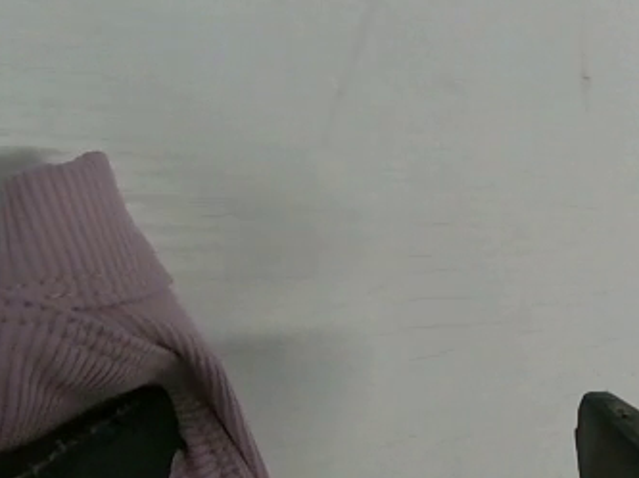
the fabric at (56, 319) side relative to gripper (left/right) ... left
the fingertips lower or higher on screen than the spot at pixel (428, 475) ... higher
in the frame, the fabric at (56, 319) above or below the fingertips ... above
